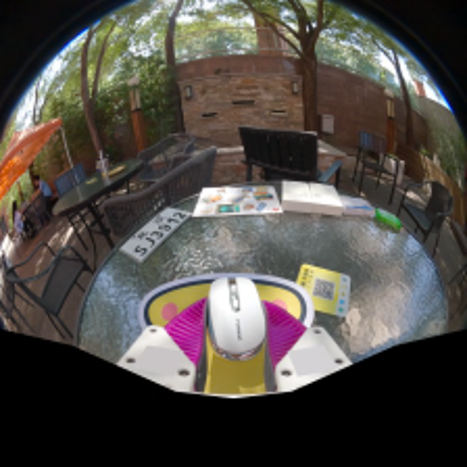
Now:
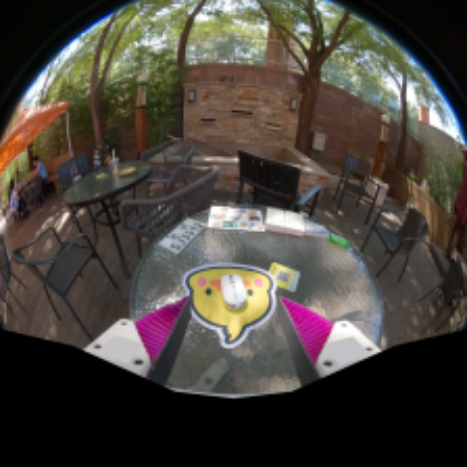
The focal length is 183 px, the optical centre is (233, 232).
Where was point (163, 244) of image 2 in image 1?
[125, 249]
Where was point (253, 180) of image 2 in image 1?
[262, 160]
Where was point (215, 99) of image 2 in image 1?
[213, 92]
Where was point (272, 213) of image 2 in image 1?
[290, 187]
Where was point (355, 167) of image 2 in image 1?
[370, 145]
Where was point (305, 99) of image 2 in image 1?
[306, 81]
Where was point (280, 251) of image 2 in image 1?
[311, 242]
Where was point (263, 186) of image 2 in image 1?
[275, 166]
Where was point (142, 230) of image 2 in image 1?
hidden
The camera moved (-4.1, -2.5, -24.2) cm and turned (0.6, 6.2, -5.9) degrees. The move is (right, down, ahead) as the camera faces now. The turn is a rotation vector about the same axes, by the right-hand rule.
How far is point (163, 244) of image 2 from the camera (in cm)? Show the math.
Same point in image 1: (125, 249)
Lens distortion: too large to triangulate
Estimated depth ~ 55.4 cm
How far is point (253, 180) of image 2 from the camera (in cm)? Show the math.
Same point in image 1: (262, 160)
Lens distortion: too large to triangulate
Estimated depth ~ 127.3 cm
